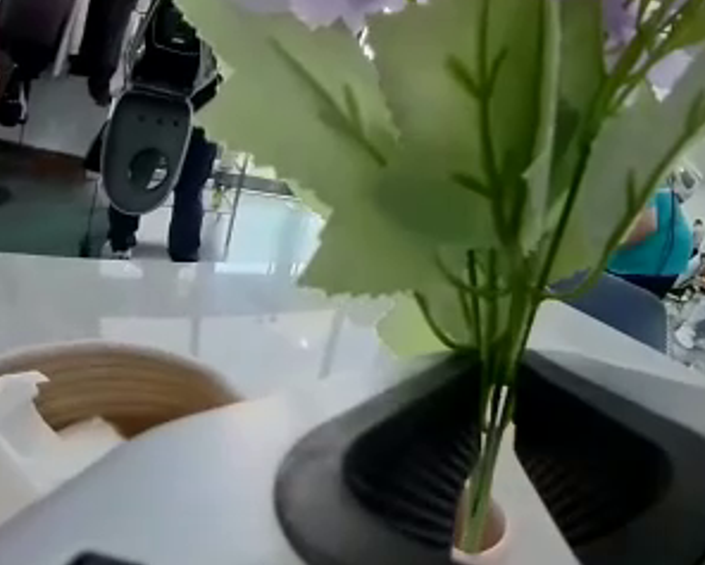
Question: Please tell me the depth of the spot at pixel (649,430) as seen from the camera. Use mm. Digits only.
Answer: 54

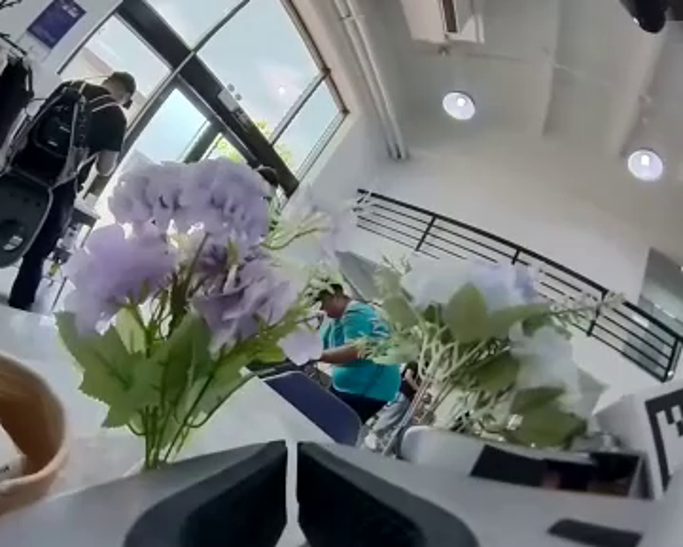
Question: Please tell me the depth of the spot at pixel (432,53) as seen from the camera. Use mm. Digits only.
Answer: 4122

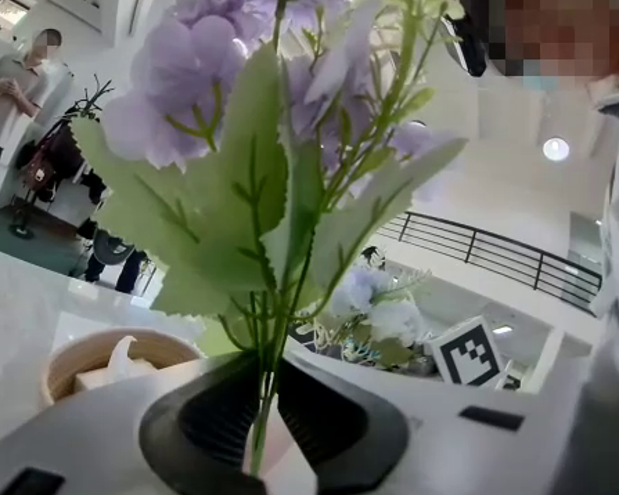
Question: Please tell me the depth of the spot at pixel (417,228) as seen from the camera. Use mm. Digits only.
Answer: 4748

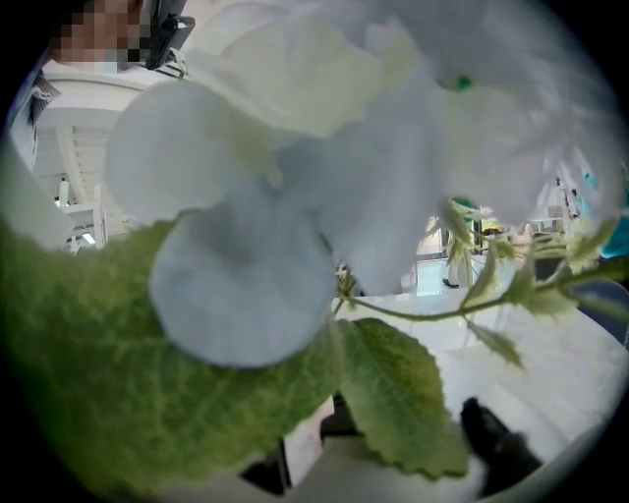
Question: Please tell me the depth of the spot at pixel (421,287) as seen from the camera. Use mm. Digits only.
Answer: 2134

